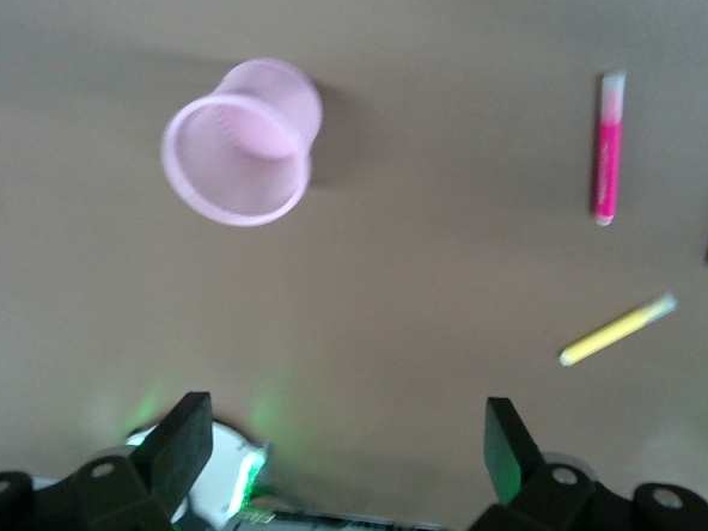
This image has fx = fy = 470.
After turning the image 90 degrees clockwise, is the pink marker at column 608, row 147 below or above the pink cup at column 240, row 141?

below

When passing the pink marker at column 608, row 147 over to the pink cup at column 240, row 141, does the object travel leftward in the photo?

yes

